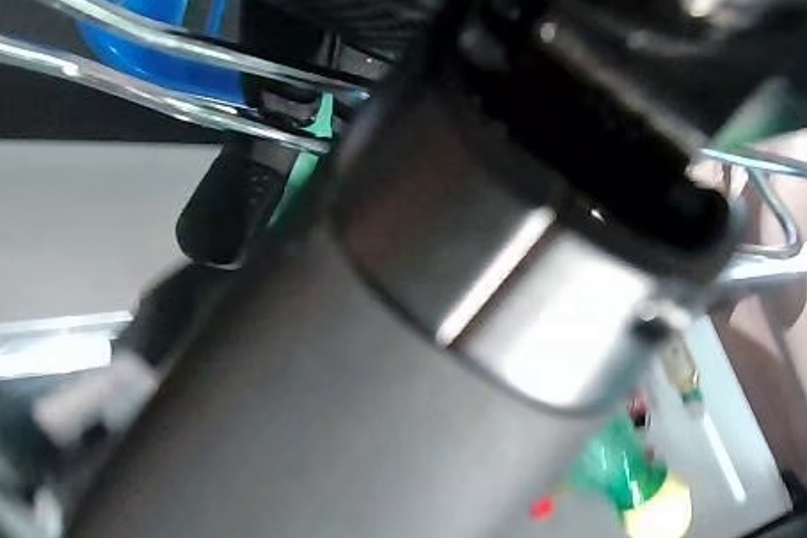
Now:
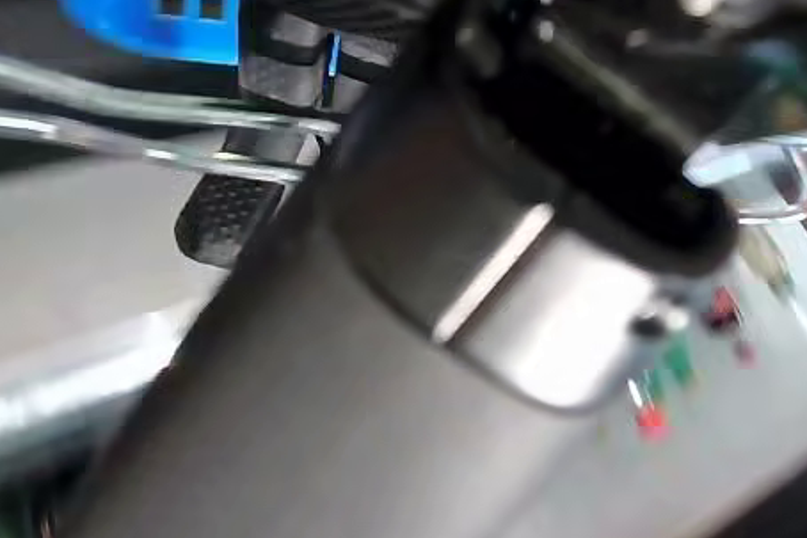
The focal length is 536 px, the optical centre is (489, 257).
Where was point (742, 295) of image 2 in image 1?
[655, 400]
